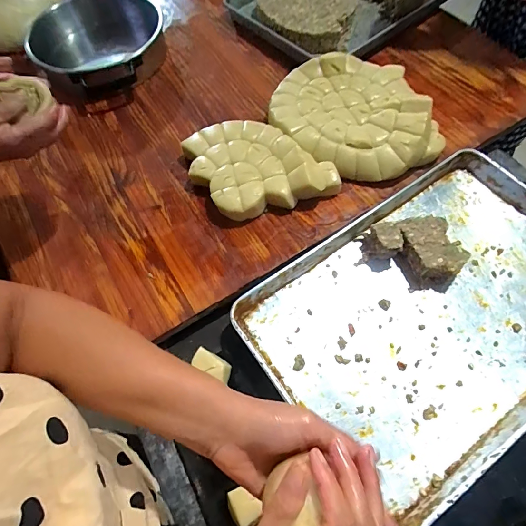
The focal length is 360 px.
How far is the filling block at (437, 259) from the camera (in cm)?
65.4
